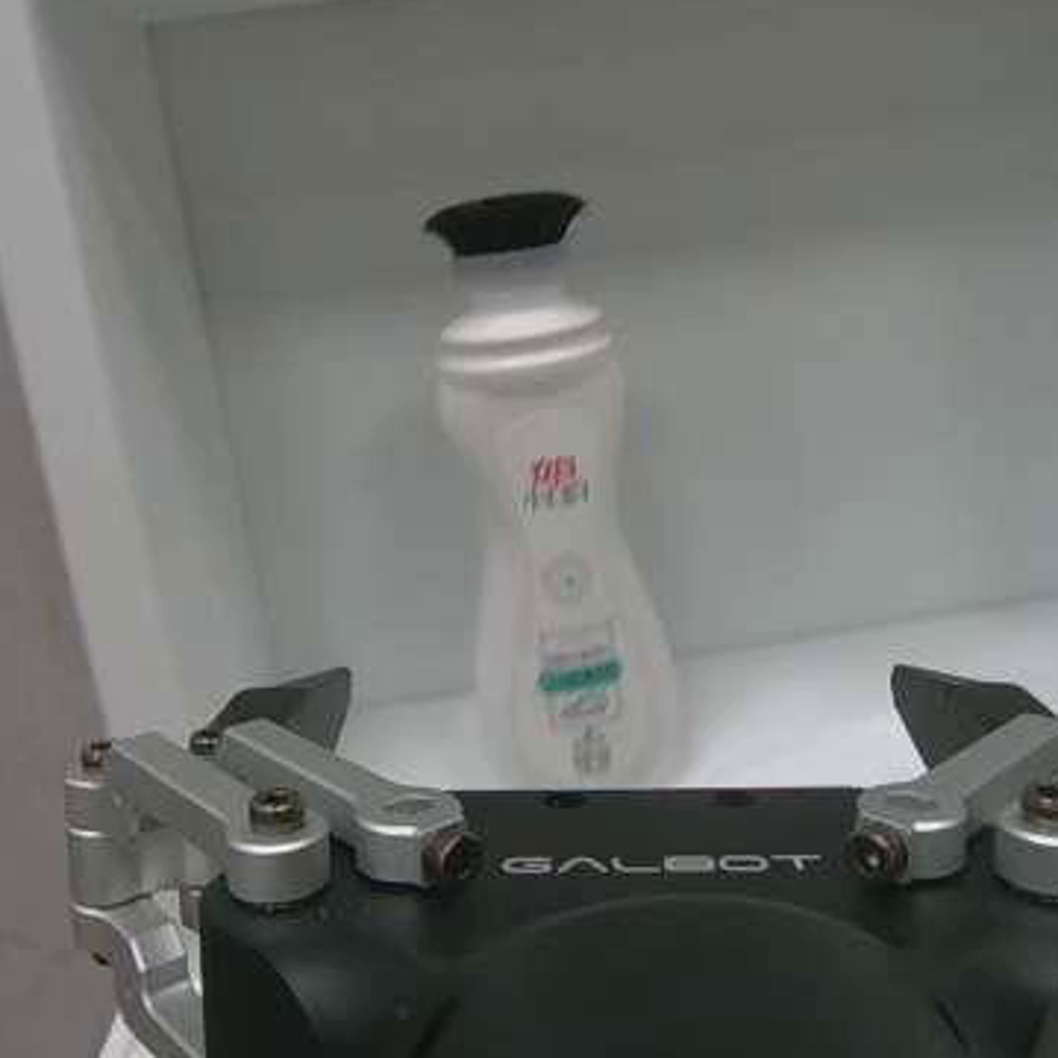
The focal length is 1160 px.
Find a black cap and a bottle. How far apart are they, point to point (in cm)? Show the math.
Black cap: at (515, 218), depth ≈ 26.4 cm
Bottle: at (574, 674), depth ≈ 28.1 cm
Offset in the image plane ≈ 10.8 cm
Depth offset = 28.1 − 26.4 = 1.7 cm
Total distance = √(offset in the image plane² + depth offset²) = √(10.8² + 1.7²) = 10.9 cm
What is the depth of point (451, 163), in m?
0.338
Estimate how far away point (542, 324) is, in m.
0.263
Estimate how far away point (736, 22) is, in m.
0.336
